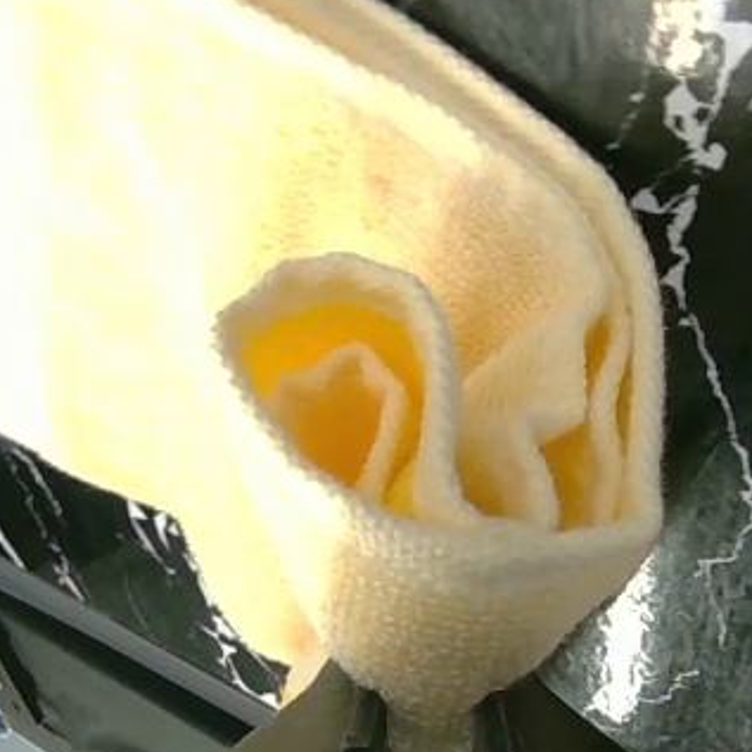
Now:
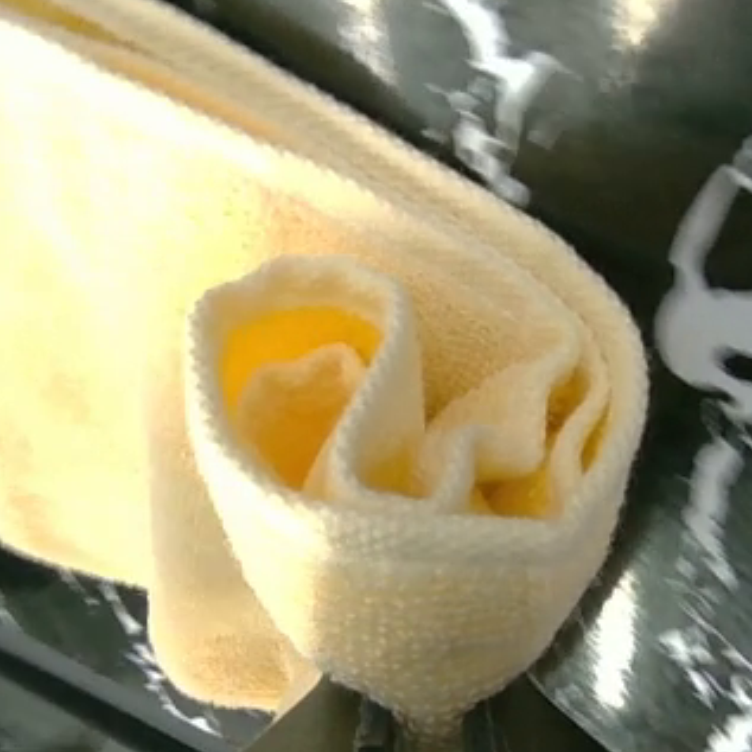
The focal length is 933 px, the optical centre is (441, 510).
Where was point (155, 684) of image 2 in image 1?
[226, 658]
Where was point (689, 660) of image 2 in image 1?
out of view
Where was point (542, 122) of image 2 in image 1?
out of view
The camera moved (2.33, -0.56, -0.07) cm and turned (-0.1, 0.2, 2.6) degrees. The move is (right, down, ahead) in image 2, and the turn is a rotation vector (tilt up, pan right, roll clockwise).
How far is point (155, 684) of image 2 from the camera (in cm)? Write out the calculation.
Match in image 1: (226, 658)
Lens distortion: small
Without the rotation = (226, 658) rotated by (0.1, -0.2, -2.6) degrees = (230, 666)
Shift in x = 230 − 155 = 75 px
Pixels from centre = 230 − 441 = -211 px
Depth = (focal length × move right − pixels from centre × move ahead) ÷ shift = (933 × 2.33 − (-211) × (-0.07)) ÷ 75 = (2173.89 − 14.77) ÷ 75 = 2159.12 ÷ 75 = 28.8 cm
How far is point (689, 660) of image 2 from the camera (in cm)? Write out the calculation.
Match in image 1: out of view, so can't triangulate
Depth by eye ≈ 15.5 cm
